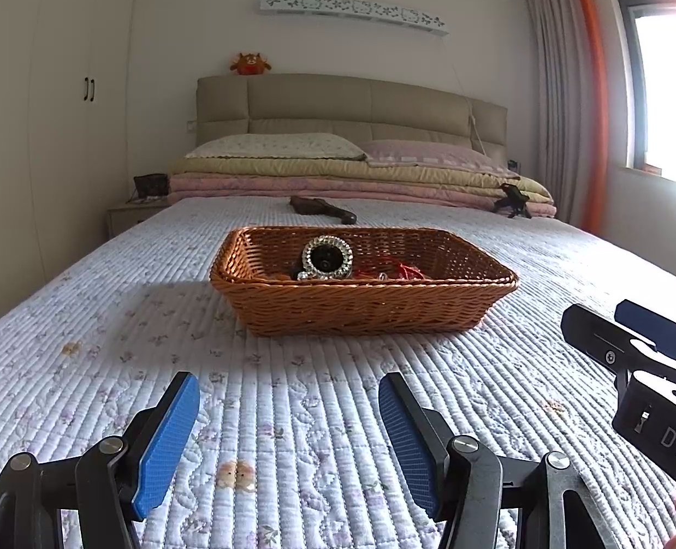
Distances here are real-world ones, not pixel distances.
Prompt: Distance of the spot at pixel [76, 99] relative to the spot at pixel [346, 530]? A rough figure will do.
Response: 182 centimeters.

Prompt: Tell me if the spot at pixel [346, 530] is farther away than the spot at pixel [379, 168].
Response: No.

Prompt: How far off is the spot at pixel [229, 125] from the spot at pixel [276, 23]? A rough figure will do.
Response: 74 centimeters.

